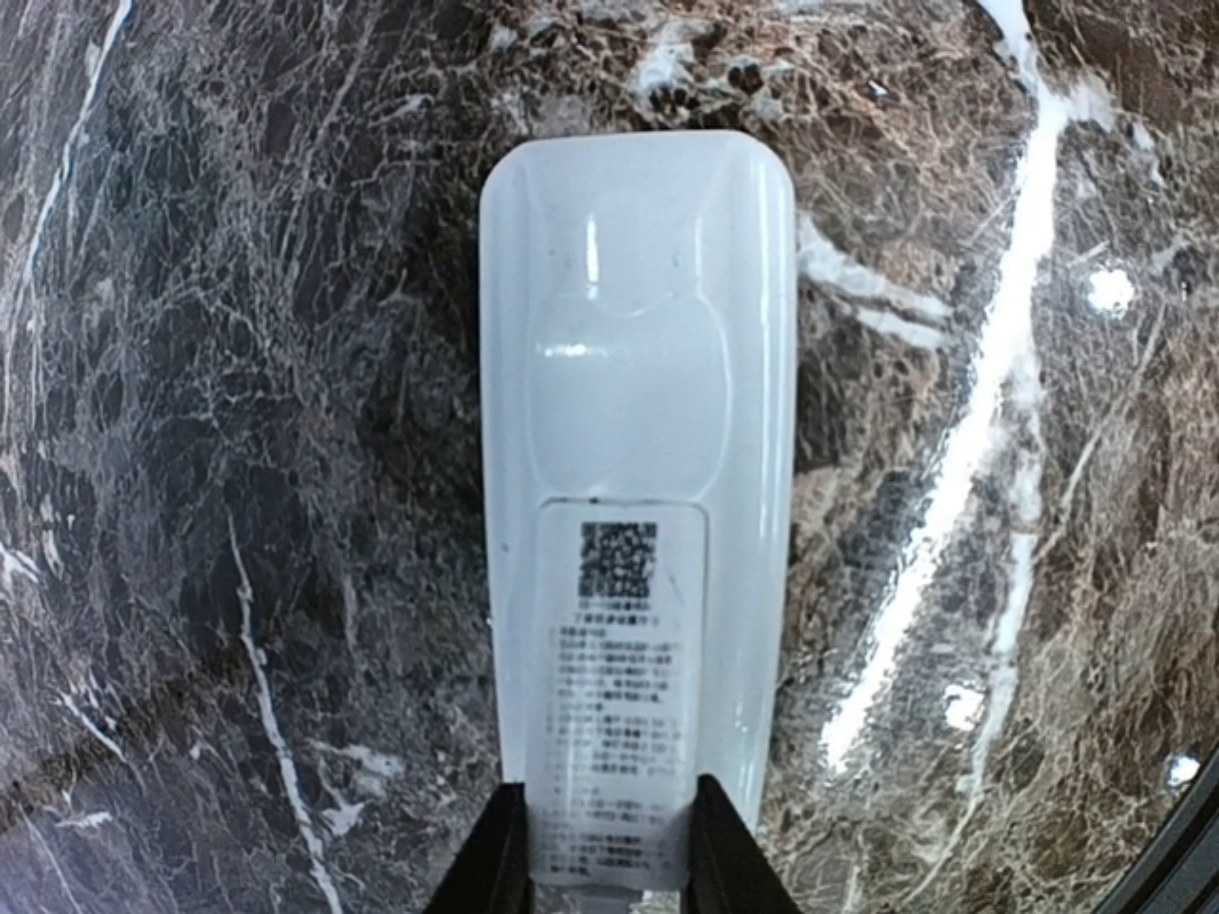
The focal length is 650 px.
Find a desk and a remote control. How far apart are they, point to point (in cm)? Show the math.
Desk: pixel (231, 381), depth ≈ 13.1 cm
Remote control: pixel (639, 381), depth ≈ 9.0 cm
Difference across the image ≈ 8.8 cm
Depth difference = 13.1 − 9.0 = 4.1 cm
Distance = √(difference across the image² + depth difference²) = √(8.8² + 4.1²) = 9.7 cm
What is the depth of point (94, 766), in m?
0.19
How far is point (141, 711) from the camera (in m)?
0.17
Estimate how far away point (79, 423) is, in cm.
14.8
